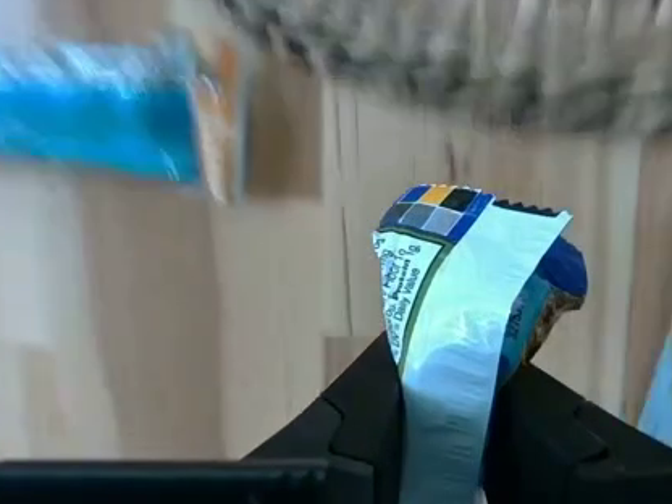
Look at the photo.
### how far is the spot at pixel <598, 25> from the spot at pixel <419, 377> in real life
No need to be exact.
11 centimetres

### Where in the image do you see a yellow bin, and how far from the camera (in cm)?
I'd need a view that shows the yellow bin, and this one doesn't.

### Point to a silvery-blue granola bar.
<461, 323>

### What is the distance between the camera and the spot at pixel <285, 241>? No need to be exact.
15 centimetres

